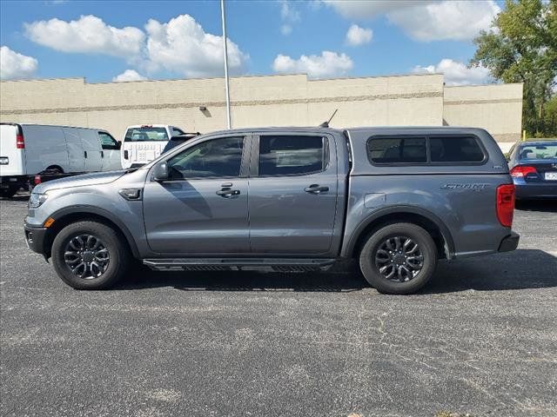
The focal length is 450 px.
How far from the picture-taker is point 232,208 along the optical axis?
4.77 meters

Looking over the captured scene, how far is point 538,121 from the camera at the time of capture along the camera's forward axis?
5503cm

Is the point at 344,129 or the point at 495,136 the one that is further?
the point at 495,136

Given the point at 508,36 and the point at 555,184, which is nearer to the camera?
the point at 555,184

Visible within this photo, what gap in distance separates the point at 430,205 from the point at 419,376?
6.53 feet

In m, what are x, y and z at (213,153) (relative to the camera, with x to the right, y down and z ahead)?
(-0.71, -0.60, 4.91)

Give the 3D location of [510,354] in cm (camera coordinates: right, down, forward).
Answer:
(176, 111, 343)

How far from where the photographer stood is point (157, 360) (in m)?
3.43

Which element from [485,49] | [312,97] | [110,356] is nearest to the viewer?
[110,356]

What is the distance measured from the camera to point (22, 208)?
1172 centimetres

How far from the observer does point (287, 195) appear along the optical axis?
15.5ft

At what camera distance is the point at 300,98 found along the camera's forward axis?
32.9 metres

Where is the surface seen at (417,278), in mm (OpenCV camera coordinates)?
(1461, 737, 4746)

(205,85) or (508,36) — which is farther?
(508,36)

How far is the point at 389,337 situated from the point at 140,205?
286 cm

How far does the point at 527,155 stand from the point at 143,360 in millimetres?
9244

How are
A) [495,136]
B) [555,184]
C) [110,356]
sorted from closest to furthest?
[110,356] < [555,184] < [495,136]

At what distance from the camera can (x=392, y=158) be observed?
4777mm

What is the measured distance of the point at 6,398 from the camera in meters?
2.96

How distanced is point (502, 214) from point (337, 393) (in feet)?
9.17

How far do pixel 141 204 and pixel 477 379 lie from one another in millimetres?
3539

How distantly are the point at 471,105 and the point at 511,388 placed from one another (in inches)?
1599

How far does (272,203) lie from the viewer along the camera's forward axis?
4.73 metres
